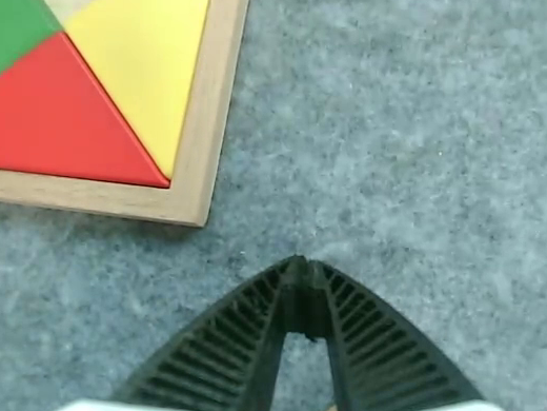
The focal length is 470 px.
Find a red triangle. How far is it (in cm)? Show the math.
Pixel: (55, 122)
Edges: (24, 171), (115, 107)
Apparent span = sqrt((115 - 24)^2 + (171 - 107)^2) = 111 px
Actual span ≈ 3.4 cm
Distance from the camera = focal length * actual span / apparent span = 470 * 3.4 / 111 = 14.4 cm
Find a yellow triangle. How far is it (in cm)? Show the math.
Pixel: (137, 35)
Edges: (65, 25), (197, 53)
Apparent span = sqrt((197 - 65)^2 + (53 - 25)^2) = 135 px
Actual span ≈ 4.7 cm
Distance from the camera = focal length * actual span / apparent span = 470 * 4.7 / 135 = 16.4 cm
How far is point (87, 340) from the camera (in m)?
0.144
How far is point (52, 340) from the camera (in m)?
0.144
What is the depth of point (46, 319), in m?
0.146
